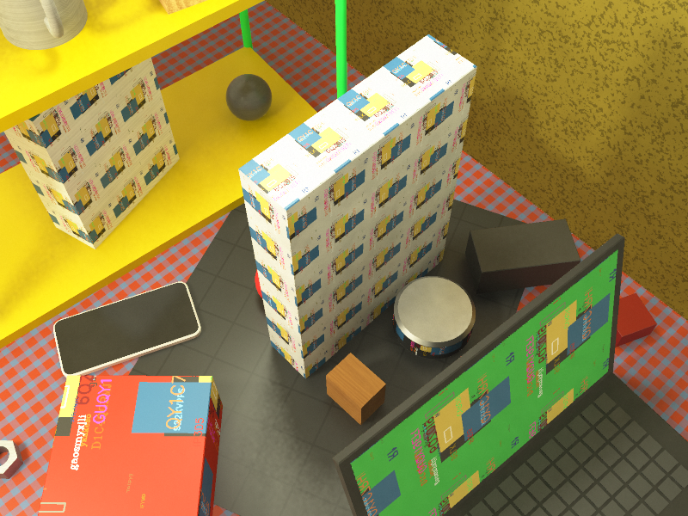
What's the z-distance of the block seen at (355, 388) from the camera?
About 0.766m.
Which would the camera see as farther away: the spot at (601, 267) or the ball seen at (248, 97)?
The ball seen at (248, 97).
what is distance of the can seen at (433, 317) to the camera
About 0.818m.
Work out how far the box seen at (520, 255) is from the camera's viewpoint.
About 0.846m.
